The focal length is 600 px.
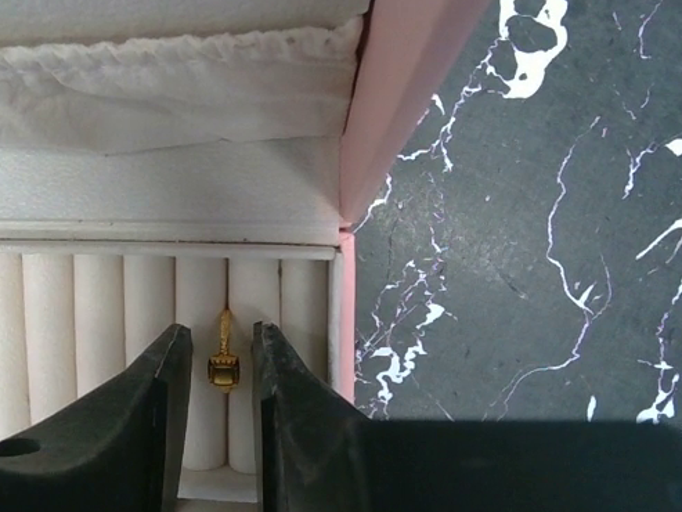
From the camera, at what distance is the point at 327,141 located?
0.132 meters

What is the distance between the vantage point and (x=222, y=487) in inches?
5.77

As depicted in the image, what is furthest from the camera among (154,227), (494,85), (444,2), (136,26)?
(494,85)

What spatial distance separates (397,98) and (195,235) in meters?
0.073

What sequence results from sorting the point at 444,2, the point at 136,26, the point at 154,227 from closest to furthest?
the point at 444,2 < the point at 136,26 < the point at 154,227

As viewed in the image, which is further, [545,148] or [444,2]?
[545,148]

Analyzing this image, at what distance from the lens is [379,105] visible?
0.282 feet

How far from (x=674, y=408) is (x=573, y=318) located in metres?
0.050

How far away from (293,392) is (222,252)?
0.049m

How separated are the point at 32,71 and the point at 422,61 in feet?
0.199

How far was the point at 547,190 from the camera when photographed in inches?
8.65

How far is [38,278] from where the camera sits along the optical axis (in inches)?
5.67

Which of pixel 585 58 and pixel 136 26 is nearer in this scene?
pixel 136 26

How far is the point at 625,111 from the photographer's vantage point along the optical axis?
0.218m

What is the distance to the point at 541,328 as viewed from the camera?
0.226 meters

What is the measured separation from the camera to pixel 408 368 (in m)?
0.225

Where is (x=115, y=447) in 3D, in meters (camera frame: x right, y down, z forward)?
(-0.028, 0.024, 0.070)

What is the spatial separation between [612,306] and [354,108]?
15.7 cm

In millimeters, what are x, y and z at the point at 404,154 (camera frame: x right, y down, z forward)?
(21, -35, 215)

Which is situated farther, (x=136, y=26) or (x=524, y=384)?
(x=524, y=384)

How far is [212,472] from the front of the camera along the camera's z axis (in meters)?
0.150

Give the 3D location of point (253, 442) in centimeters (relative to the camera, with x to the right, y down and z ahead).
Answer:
(-2.3, 4.8, 15.2)

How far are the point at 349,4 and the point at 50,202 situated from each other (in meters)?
0.088
